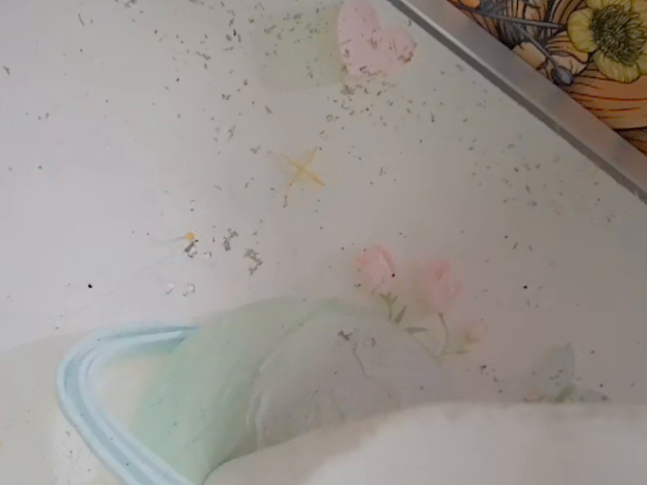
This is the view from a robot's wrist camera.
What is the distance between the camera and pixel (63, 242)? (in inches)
13.3
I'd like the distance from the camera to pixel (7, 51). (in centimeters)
36.8
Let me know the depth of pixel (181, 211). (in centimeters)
35.4
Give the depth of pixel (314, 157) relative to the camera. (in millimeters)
377
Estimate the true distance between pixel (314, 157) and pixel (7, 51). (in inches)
7.1
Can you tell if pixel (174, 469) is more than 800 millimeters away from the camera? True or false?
False
